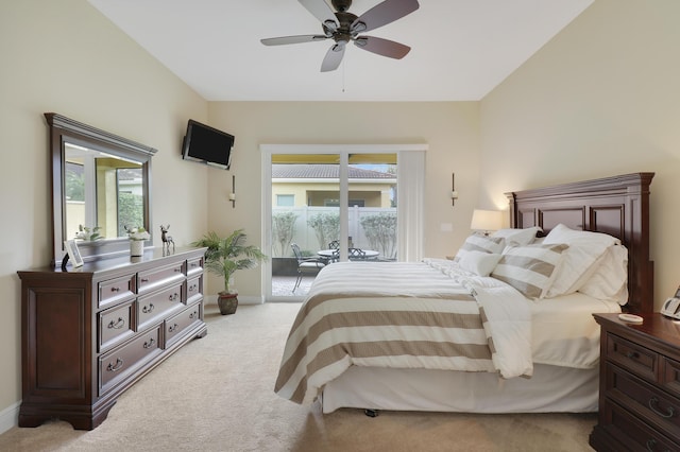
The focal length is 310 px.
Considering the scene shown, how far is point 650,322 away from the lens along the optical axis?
5.45ft

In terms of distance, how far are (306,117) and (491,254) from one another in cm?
323

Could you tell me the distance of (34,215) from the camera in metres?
2.06

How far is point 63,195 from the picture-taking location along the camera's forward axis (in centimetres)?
222

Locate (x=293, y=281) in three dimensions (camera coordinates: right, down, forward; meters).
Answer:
(-0.74, 0.89, 4.93)

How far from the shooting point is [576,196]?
257 centimetres

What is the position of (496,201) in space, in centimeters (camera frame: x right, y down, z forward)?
(206, -33, 407)

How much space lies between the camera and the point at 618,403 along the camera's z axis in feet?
5.37

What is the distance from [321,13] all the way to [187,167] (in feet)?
9.14

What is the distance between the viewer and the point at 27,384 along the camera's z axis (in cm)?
195

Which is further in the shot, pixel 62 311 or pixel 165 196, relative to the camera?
pixel 165 196

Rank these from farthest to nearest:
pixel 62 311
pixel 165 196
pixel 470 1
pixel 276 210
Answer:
pixel 276 210, pixel 165 196, pixel 470 1, pixel 62 311

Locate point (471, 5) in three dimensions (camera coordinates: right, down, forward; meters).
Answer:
(1.06, -1.79, 2.50)

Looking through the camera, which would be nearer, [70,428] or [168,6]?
[70,428]

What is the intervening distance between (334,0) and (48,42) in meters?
2.06

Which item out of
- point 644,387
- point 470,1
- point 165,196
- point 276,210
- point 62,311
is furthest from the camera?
point 276,210

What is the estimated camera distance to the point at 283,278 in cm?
490

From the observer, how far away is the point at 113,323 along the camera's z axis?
2.12 metres

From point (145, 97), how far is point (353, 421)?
3.61m

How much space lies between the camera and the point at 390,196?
4758mm

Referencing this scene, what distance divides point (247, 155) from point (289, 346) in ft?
11.0

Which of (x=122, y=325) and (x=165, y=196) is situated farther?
(x=165, y=196)

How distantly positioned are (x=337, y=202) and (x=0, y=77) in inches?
141
